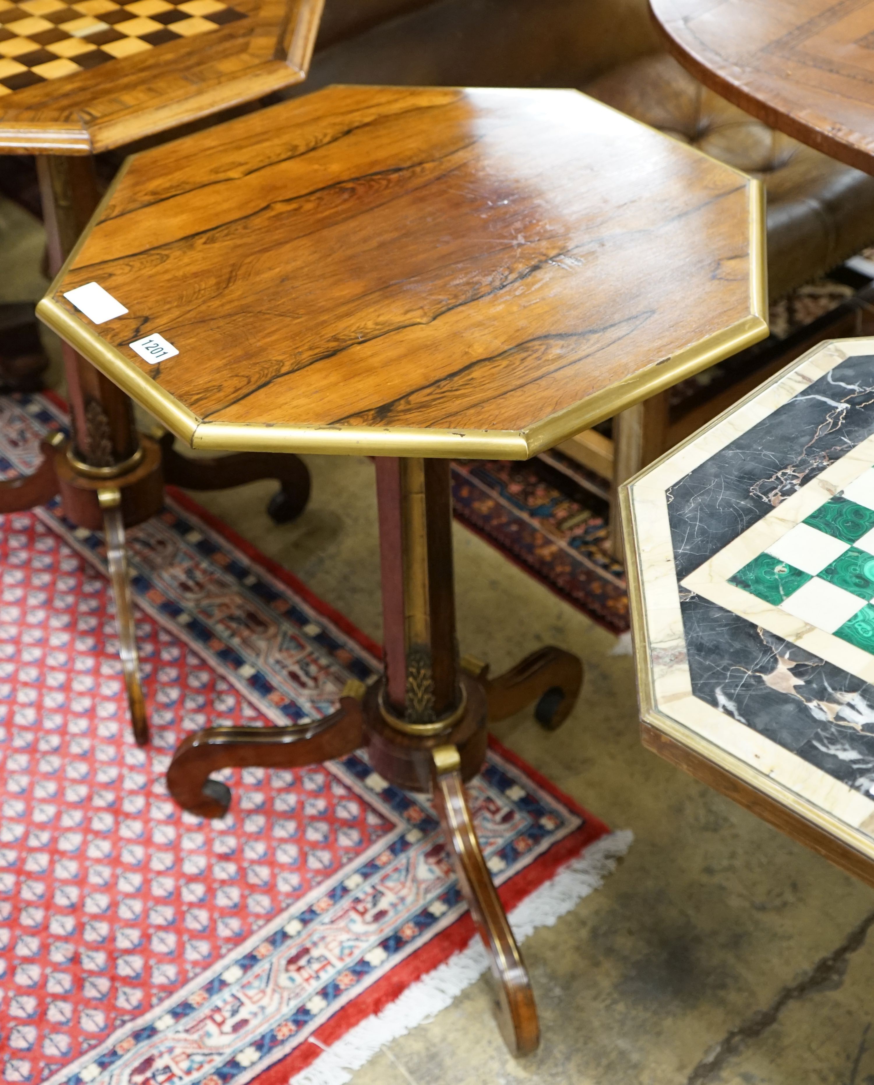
Estimate the octagonal rosewood table at column 415, row 360's real width, not how big it looks in the image. No need to be exact. -> 0.6 m
Where along the depth axis is the octagonal rosewood table at column 415, row 360, counting from the camera? No need to be exact. -> 1.5 m
